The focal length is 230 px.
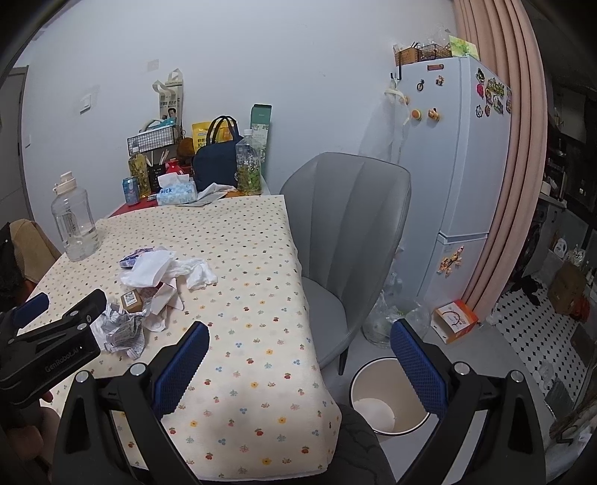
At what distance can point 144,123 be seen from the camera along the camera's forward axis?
2.727 feet

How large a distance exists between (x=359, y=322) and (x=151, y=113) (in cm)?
131.3

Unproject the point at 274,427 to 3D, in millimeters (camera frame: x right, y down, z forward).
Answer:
(-23, 166, 175)

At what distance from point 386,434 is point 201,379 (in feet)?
1.527

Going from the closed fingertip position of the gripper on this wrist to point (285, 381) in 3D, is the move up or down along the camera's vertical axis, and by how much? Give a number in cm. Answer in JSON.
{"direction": "down", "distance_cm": 10.0}

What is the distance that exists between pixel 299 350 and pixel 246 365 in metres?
0.066

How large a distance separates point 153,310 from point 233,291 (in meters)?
0.131

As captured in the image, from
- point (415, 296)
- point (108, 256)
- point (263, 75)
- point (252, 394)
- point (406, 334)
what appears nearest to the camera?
point (406, 334)

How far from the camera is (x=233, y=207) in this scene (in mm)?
656

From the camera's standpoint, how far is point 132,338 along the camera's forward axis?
22.2 cm

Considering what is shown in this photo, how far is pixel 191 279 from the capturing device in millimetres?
342

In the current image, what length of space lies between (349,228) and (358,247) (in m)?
0.070

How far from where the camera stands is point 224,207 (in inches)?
26.23

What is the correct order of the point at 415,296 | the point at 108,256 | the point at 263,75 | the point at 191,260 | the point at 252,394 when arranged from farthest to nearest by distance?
the point at 415,296
the point at 263,75
the point at 108,256
the point at 191,260
the point at 252,394

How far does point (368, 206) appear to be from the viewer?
0.644 metres

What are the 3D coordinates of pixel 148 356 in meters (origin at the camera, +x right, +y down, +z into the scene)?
(-0.192, 0.129, 0.227)

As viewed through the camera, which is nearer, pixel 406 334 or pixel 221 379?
pixel 406 334

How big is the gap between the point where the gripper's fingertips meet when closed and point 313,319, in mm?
590

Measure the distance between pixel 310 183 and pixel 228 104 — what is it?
646 mm

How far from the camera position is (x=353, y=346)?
1.099 metres

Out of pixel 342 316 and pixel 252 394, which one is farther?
pixel 342 316

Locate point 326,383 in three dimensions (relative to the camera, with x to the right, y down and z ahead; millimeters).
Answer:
(127, 578, 920)

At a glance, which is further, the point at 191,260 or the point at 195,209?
the point at 195,209

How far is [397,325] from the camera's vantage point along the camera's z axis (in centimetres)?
10.2

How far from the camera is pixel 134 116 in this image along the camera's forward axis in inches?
31.41

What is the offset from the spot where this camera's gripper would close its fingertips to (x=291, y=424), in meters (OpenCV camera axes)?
(-0.007, 0.127, 0.050)

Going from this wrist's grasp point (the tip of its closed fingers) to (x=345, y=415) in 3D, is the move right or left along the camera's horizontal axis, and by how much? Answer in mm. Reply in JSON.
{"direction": "right", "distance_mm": 87}
